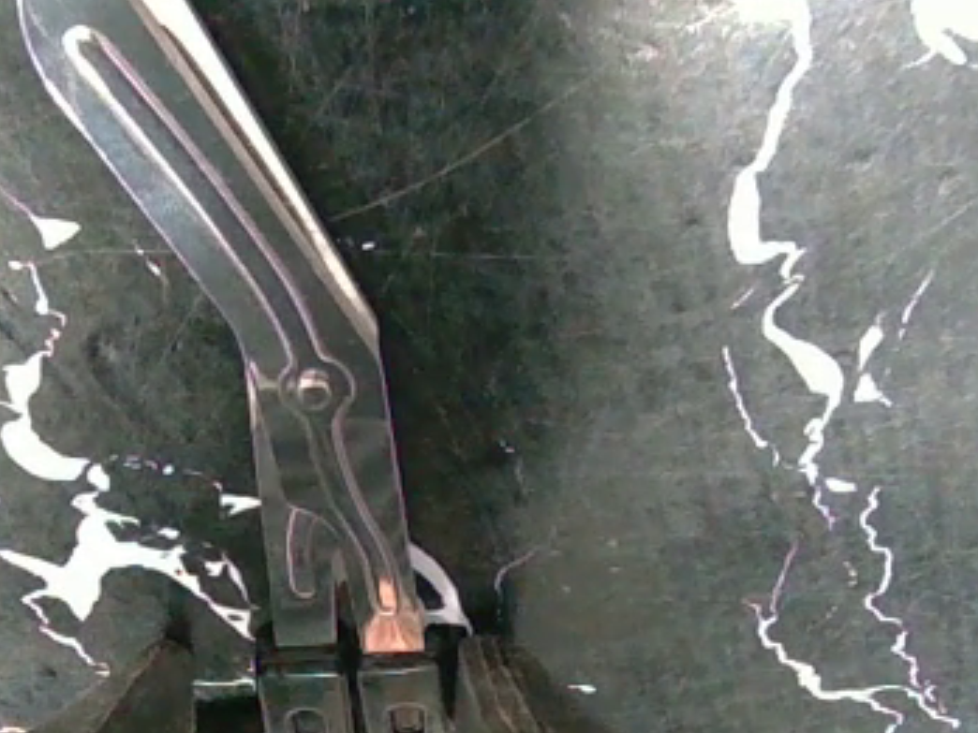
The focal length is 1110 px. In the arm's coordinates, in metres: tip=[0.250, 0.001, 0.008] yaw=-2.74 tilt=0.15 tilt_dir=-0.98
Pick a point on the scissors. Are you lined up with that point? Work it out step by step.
Scissors: pixel (127, 57)
Where the gripper would land: (321, 654)
Offset right in the picture ≈ -0.015 m
Offset up in the picture ≈ 0.079 m
Picture right, in the arm's axes = (cos(yaw), sin(yaw)) = (cos(-2.74), sin(-2.74)) = (-0.920, -0.391)
Picture up, in the arm's axes = (-sin(yaw), cos(yaw)) = (0.391, -0.920)
Move = offset right · picture right + offset up · picture up = -0.015 · (-0.920, -0.391) + 0.079 · (0.391, -0.920) = (0.045, -0.067) m
New position = tip + move = (0.250, 0.001) + (0.045, -0.067) = (0.295, -0.066) m
Length of the move = √(0.045² + (-0.067)²) = 0.081 m
Lined up (within 0.02 m)? 0.081 ≥ 0.02, so no
